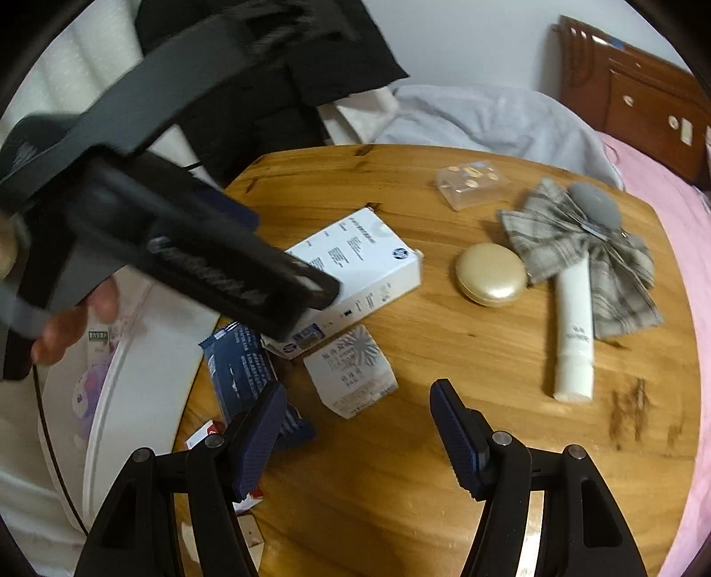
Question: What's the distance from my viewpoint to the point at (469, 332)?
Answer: 6.6 in or so.

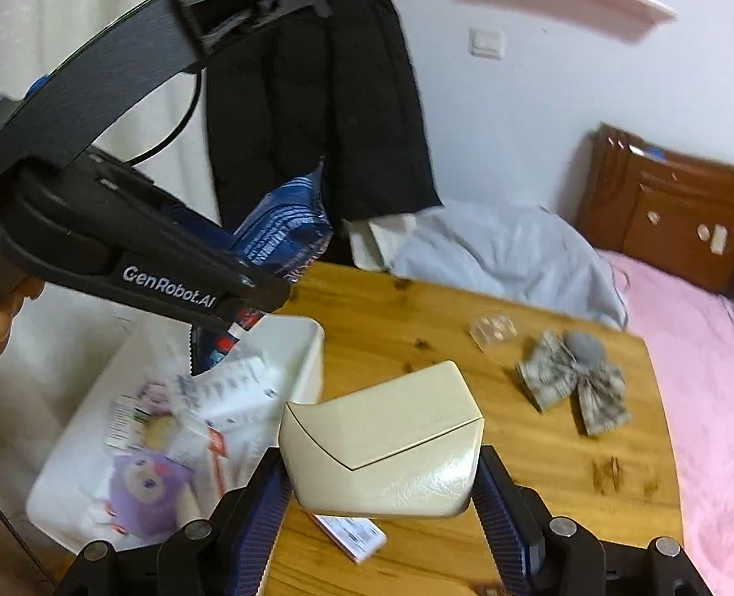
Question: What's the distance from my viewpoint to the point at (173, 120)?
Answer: 16.7 in or so.

